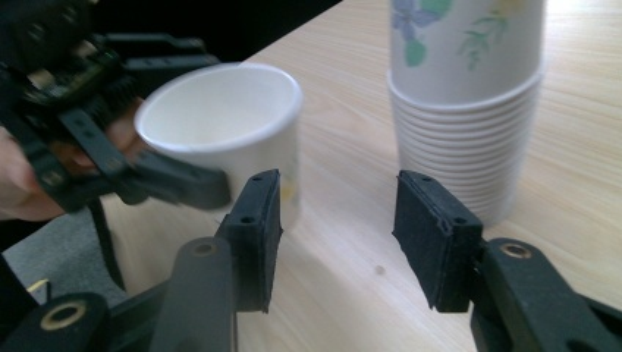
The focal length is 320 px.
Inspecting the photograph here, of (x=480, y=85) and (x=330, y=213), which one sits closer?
(x=480, y=85)

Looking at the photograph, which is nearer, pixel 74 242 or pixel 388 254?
pixel 388 254

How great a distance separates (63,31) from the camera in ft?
0.484

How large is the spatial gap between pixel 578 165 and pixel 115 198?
42.5 centimetres

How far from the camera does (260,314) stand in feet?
0.689

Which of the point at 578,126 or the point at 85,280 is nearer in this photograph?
the point at 578,126

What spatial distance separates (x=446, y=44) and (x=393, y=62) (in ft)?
0.115

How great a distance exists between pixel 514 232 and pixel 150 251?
0.930ft

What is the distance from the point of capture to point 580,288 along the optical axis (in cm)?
16.7

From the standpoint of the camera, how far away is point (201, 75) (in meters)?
0.164

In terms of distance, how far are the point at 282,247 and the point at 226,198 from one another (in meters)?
0.114

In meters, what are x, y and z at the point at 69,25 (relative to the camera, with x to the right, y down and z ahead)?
(-0.113, -0.071, 0.149)

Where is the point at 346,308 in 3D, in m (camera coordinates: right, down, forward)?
(0.022, 0.082, 0.196)

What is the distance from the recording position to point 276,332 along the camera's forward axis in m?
0.199

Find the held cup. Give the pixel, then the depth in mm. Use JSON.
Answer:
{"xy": [228, 132], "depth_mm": 173}

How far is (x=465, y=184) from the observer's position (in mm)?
173

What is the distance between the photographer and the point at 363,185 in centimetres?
26.0

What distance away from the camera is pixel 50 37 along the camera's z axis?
0.143 meters
